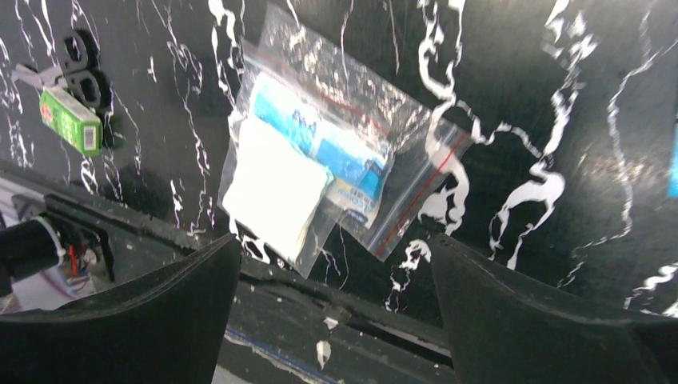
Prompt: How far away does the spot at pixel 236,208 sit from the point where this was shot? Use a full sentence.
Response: The estimated depth of the spot at pixel 236,208 from the camera is 0.253 m.

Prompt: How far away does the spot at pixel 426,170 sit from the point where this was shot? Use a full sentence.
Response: The estimated depth of the spot at pixel 426,170 from the camera is 0.176 m.

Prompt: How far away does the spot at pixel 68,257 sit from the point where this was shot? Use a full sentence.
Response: The estimated depth of the spot at pixel 68,257 from the camera is 0.414 m.

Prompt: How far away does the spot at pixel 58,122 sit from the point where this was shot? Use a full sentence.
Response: The estimated depth of the spot at pixel 58,122 from the camera is 0.301 m.

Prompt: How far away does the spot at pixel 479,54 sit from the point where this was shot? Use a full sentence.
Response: The estimated depth of the spot at pixel 479,54 from the camera is 0.151 m.

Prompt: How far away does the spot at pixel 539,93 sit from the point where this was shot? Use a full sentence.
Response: The estimated depth of the spot at pixel 539,93 from the camera is 0.145 m.

